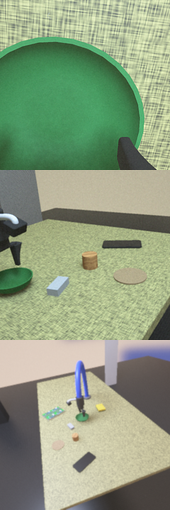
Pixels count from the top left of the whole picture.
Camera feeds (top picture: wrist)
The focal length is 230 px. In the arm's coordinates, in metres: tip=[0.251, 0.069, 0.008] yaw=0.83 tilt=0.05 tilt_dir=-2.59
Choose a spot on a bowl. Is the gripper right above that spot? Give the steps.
Bowl: pixel (56, 113)
Going straight down, the gripper lands at: (63, 115)
Offset right in the image ≈ -0.006 m
Offset up in the image ≈ 0.001 m
Image right, in the arm's axes = (cos(yaw), sin(yaw)) = (cos(0.83), sin(0.83)) = (0.675, 0.738)
Image up, in the arm's axes = (-sin(yaw), cos(yaw)) = (-0.738, 0.675)
Move = offset right · image right + offset up · image up = -0.006 · (0.675, 0.738) + 0.001 · (-0.738, 0.675) = (-0.005, -0.004) m
Target = tip + move = (0.251, 0.069) + (-0.005, -0.004) = (0.246, 0.065) m
Length of the move = √((-0.005)² + (-0.004)²) = 0.006 m
Lined up (within 0.02 m)? 0.006 < 0.02, so yes
